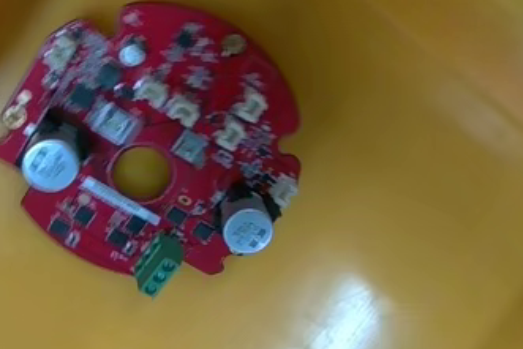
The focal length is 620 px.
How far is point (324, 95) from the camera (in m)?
0.21
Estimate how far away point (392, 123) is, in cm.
21.7
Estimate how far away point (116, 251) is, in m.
0.21
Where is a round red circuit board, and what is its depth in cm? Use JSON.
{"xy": [149, 150], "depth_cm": 19.5}
